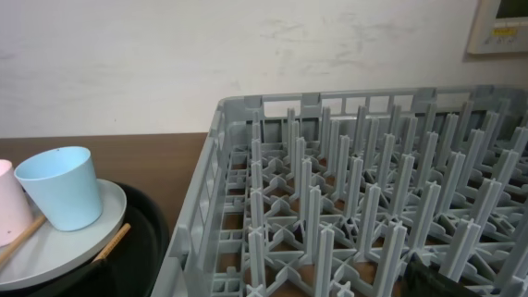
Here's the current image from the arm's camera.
1. Suppose the image were accidentally flipped top-to-bottom. On which side of centre would the light-blue cup then be, right or left?
A: left
B: right
A
2. If the robot turned its wrist camera as little as possible so that the light-blue cup just slipped out of view, would it turn left or right?
A: left
B: right
B
